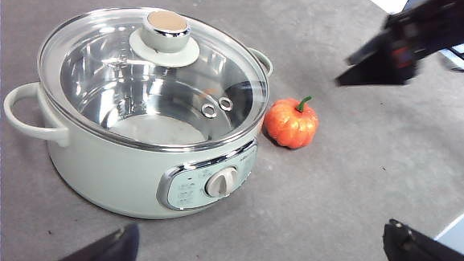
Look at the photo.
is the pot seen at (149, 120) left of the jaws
yes

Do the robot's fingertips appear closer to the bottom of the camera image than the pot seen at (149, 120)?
yes

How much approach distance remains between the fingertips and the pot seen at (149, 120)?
approx. 38.9cm

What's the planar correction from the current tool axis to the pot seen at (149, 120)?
left by 16.1cm, down by 5.7cm

